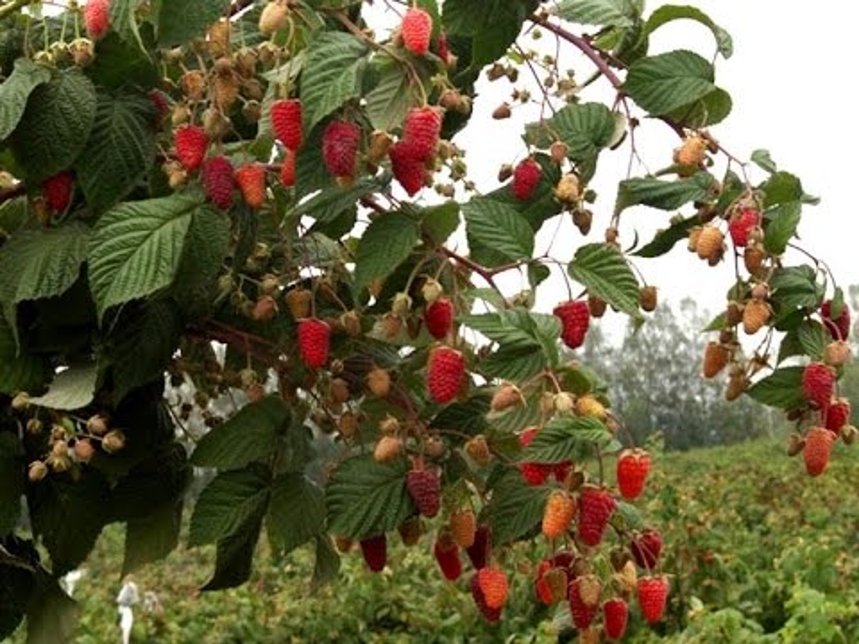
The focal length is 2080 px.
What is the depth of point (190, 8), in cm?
111.9
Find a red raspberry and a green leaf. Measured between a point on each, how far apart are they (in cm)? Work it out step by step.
Red raspberry: pixel (595, 514), depth ≈ 111.9 cm
Green leaf: pixel (140, 247), depth ≈ 114.9 cm
Gap in the image plane ≈ 28.7 cm
Depth gap = 114.9 − 111.9 = 3.0 cm
Straight-line distance = √(gap in the image plane² + depth gap²) = √(28.7² + 3.0²) = 28.9 cm
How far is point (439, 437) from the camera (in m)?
1.222
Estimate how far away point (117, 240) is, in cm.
114.9
